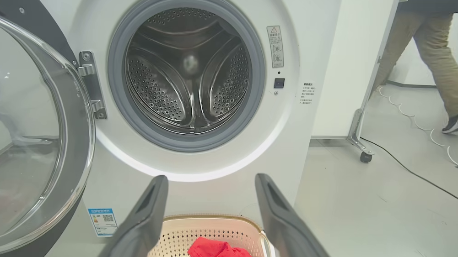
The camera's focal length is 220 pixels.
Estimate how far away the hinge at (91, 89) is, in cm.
40.2
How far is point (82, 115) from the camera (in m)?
0.33
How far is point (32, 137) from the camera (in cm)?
30.8
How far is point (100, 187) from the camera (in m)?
0.54
